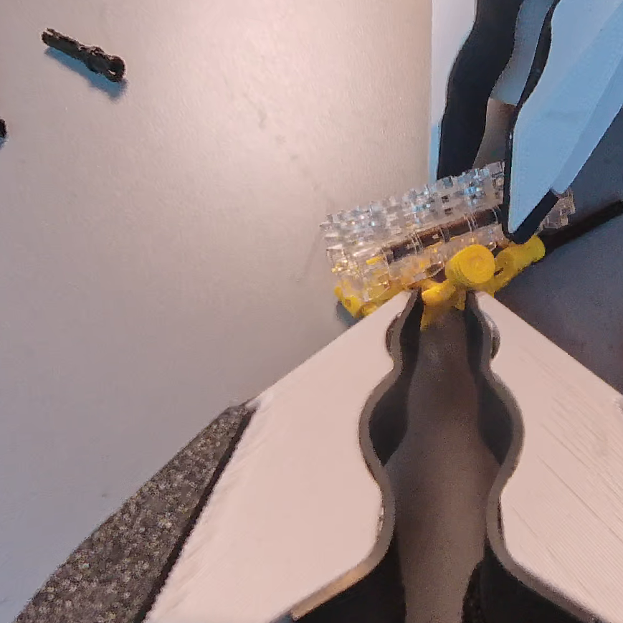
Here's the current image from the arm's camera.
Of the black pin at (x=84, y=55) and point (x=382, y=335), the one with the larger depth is the black pin at (x=84, y=55).
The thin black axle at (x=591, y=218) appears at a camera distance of 18.0 centimetres.
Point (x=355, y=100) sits 20.4 centimetres from the camera.
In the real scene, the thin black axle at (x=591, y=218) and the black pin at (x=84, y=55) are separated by 16.3 centimetres, point to point.
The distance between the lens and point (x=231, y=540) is 7.6 centimetres.
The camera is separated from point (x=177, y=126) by 19.8 centimetres.
